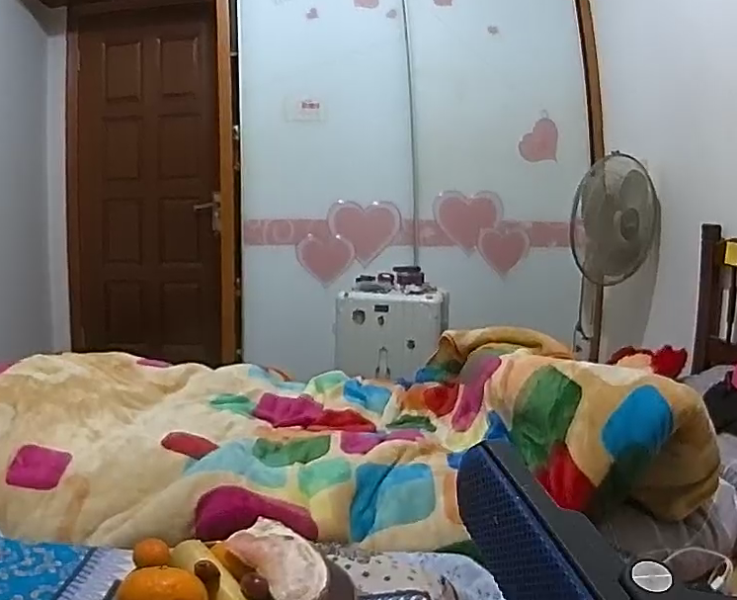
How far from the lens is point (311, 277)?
2.349 metres

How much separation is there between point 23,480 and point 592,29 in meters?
2.541

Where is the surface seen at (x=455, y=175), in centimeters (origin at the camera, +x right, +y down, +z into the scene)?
(35.2, -47.2, 233.8)

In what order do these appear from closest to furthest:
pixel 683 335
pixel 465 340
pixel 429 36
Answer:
pixel 465 340, pixel 683 335, pixel 429 36

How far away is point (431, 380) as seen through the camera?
1420mm

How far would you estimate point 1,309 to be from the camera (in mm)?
2264

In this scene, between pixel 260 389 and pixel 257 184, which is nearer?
pixel 260 389

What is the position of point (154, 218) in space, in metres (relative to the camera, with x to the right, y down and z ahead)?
(-1.037, -0.399, 2.841)

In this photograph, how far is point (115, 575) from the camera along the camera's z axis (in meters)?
0.485

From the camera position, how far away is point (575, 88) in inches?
91.93

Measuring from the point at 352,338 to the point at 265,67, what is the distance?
1.101 metres

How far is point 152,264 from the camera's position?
2.864 m

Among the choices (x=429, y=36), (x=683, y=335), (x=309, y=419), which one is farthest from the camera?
(x=429, y=36)

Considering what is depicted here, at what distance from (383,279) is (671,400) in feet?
4.825

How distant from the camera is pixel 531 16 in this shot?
7.494ft

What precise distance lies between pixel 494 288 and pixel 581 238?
568 millimetres

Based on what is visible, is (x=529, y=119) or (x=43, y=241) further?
(x=43, y=241)

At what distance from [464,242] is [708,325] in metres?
1.028

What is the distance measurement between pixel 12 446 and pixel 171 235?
2.181 metres

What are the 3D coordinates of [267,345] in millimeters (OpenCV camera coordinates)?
(-393, 177, 2361)

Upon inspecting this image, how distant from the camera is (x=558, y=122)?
92.34 inches

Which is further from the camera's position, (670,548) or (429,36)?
(429,36)

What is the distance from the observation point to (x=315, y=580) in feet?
1.370
